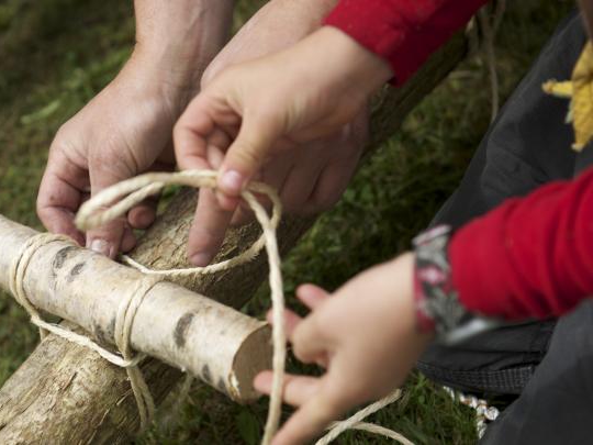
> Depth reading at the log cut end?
42.2 inches.
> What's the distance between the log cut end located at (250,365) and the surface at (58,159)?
13.8 inches.
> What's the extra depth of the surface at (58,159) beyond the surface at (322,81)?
9.7 inches.
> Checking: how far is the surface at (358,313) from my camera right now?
37.4 inches.
